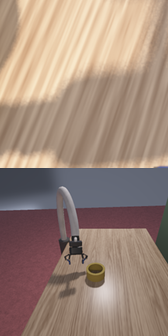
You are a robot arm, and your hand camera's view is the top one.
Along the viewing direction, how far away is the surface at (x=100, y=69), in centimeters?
I'd estimate 17.8 cm.
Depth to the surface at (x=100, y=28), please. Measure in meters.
I'd say 0.186 m.
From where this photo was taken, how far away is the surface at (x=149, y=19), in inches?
It's roughly 7.5 in from the lens.
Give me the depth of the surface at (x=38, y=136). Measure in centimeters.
16.3 cm or so.
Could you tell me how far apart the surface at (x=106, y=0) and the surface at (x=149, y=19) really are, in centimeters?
roughly 2.9 cm
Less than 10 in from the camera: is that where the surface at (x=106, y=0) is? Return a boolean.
True
